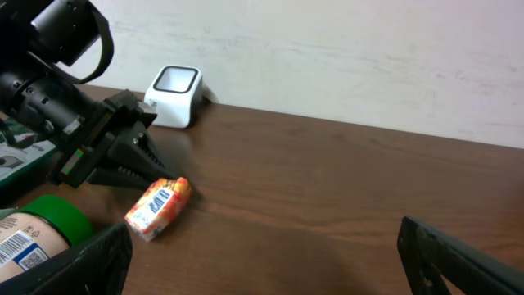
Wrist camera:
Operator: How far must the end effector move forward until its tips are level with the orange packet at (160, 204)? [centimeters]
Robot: Around 14 cm
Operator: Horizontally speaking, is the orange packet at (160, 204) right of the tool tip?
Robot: No
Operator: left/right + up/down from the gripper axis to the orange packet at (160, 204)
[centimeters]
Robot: 10 cm left, then 9 cm down
